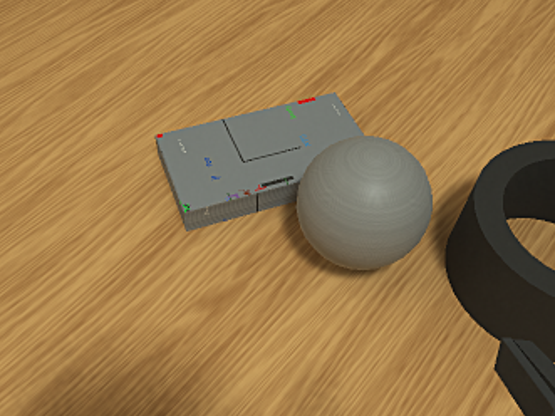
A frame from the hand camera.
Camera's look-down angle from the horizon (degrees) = 50°
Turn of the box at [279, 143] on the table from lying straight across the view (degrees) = 22°
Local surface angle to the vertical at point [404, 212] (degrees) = 38°
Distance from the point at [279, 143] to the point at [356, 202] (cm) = 9.3 centimetres
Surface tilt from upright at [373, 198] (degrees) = 53°
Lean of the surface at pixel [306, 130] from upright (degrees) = 90°
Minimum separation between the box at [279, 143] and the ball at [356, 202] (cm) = 0.7 centimetres
